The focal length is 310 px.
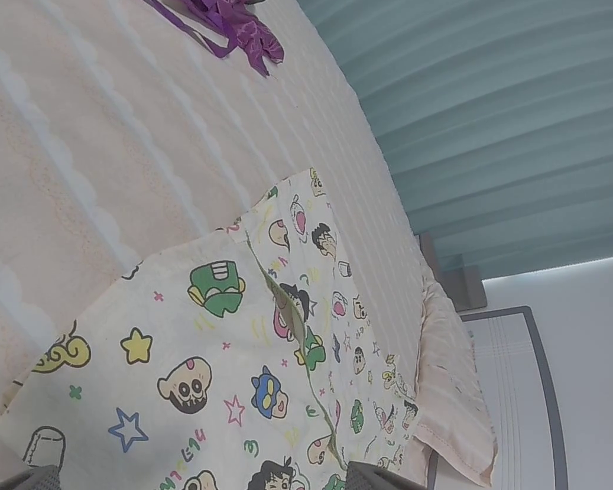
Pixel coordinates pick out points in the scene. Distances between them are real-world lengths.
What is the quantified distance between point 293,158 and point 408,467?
0.743 m

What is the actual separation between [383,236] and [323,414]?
58.4cm

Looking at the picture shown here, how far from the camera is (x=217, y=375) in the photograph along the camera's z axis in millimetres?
207

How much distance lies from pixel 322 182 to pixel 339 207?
2.30 inches

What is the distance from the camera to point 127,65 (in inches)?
9.02

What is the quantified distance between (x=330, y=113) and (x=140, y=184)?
0.655m

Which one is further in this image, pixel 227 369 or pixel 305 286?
pixel 305 286

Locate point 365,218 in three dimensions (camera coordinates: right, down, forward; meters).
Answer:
(0.129, -0.060, 0.712)

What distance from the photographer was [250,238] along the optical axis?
0.292 m

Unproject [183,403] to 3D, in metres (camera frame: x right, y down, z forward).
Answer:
(-0.077, 0.103, 0.171)

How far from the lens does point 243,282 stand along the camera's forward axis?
9.35 inches

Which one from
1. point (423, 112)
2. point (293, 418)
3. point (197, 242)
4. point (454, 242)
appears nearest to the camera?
point (197, 242)

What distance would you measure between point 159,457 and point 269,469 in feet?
0.383

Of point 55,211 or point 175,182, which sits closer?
point 55,211

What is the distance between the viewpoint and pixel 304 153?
0.501 meters

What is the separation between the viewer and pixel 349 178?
695mm

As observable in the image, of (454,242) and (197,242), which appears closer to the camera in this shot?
(197,242)

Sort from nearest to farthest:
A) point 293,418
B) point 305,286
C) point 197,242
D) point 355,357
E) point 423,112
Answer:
point 197,242 → point 293,418 → point 305,286 → point 355,357 → point 423,112

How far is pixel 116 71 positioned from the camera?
216mm

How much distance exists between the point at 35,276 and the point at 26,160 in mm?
73

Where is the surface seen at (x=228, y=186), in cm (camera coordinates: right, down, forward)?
(-7.2, -5.8, 29.3)

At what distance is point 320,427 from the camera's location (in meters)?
0.307

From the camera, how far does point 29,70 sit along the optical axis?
0.477ft
